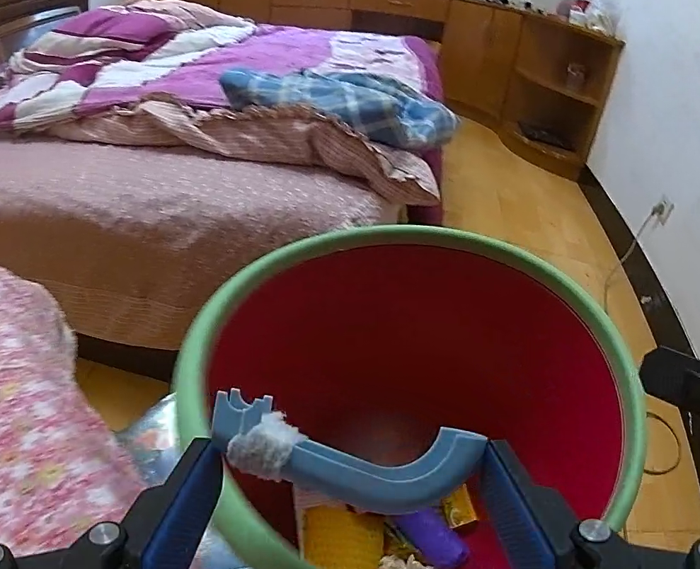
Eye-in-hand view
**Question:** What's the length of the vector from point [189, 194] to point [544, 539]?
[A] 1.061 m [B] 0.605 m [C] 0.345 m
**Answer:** [B]

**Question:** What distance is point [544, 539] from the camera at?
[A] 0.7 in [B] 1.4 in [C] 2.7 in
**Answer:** [C]

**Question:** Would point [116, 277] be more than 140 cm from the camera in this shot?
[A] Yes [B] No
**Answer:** [B]

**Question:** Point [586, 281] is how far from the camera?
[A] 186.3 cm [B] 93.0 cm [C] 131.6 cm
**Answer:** [C]

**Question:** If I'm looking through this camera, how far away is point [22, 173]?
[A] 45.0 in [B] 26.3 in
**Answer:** [B]

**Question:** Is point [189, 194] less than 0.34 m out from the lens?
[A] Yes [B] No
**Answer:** [B]

